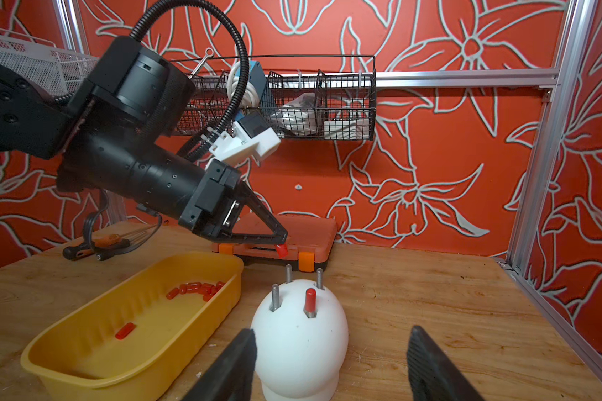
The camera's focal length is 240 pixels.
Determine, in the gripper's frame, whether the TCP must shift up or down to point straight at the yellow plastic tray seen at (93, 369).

down

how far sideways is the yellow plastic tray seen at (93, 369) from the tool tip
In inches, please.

12.4 in left

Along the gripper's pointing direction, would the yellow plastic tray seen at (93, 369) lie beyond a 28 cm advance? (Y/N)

N

